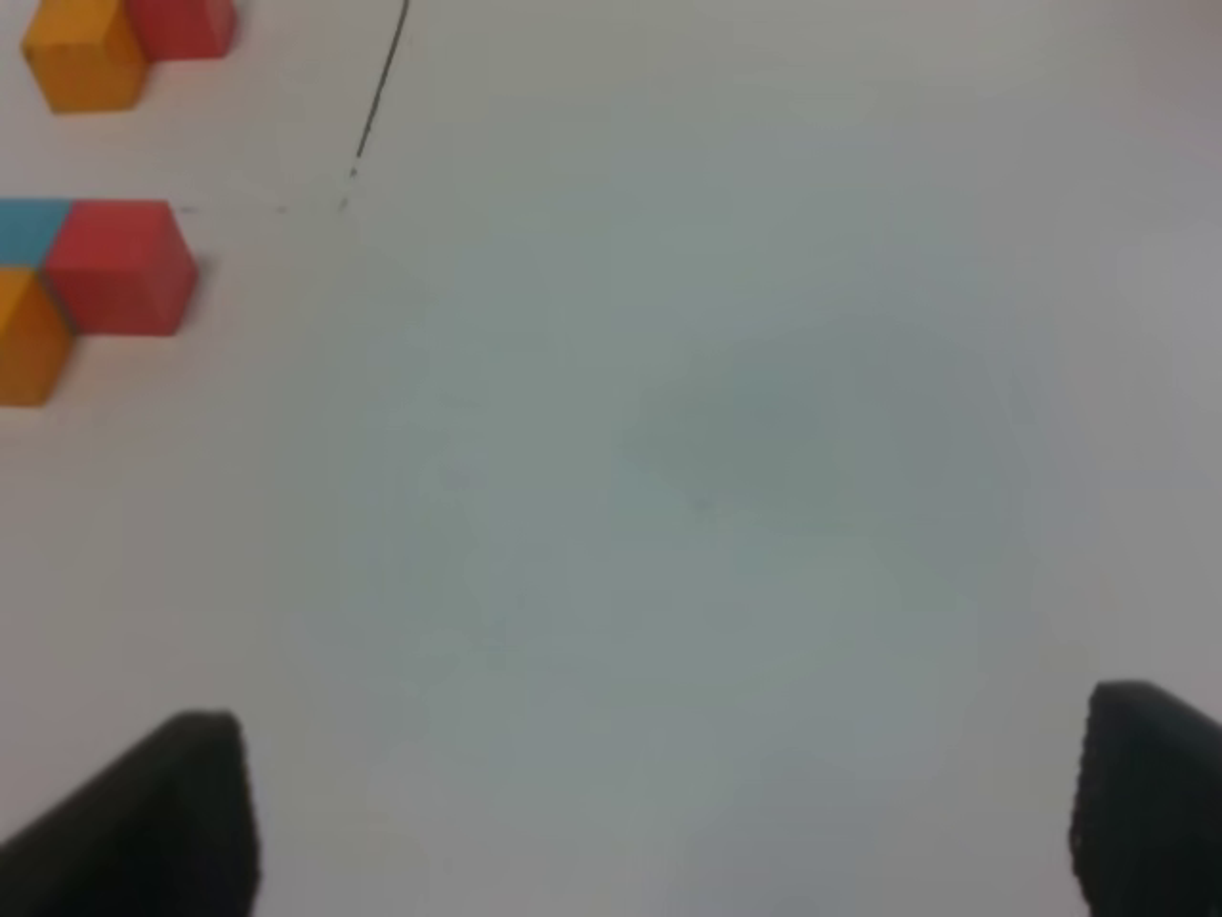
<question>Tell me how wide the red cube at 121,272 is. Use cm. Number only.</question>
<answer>5.6</answer>
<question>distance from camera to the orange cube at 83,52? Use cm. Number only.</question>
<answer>50.2</answer>
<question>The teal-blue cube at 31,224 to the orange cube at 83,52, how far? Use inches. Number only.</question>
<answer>4.4</answer>
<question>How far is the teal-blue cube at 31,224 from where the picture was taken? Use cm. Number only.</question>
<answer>43.5</answer>
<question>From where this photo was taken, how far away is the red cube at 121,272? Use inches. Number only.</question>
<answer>16.6</answer>
